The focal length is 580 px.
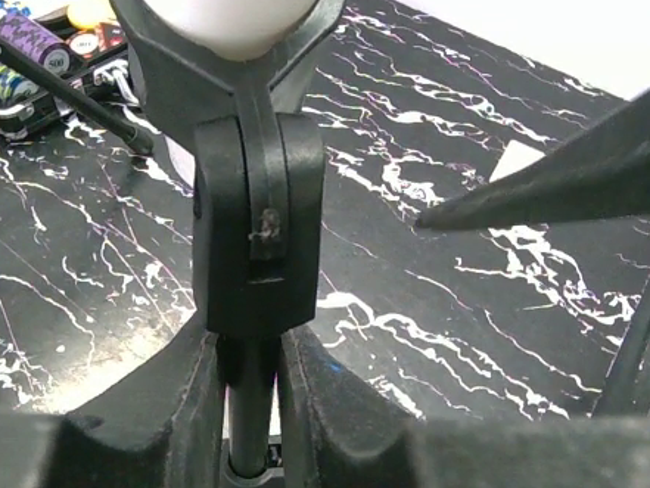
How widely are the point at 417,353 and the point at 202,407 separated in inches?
12.33

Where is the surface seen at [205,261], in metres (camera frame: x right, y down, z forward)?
(-0.021, 0.003, 0.098)

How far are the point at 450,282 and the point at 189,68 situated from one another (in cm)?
36.6

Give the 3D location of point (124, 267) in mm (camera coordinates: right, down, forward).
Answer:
(-142, 17, 397)

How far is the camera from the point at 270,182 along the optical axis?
0.089 metres

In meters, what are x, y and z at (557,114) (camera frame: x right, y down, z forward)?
(0.224, -0.126, 0.586)

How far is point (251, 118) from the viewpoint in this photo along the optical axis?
9.1cm

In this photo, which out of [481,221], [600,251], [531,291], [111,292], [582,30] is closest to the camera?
[481,221]

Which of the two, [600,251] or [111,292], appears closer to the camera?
[111,292]

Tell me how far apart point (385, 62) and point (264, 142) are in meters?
0.544

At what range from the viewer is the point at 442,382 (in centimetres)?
38.3

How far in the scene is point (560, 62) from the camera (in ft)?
2.105

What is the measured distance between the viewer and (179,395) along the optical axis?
0.280 feet

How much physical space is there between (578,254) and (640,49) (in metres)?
0.259

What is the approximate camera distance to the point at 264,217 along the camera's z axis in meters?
0.092

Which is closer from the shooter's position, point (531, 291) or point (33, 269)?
point (33, 269)

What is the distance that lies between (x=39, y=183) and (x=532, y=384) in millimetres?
389

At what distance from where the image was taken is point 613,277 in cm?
46.3

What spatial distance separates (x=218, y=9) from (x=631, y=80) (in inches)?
24.98

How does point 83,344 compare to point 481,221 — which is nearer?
point 481,221

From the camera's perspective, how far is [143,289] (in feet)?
1.277

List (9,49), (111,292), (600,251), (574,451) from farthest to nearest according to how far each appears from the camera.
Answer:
1. (600,251)
2. (111,292)
3. (9,49)
4. (574,451)

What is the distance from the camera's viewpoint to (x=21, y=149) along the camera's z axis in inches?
17.80
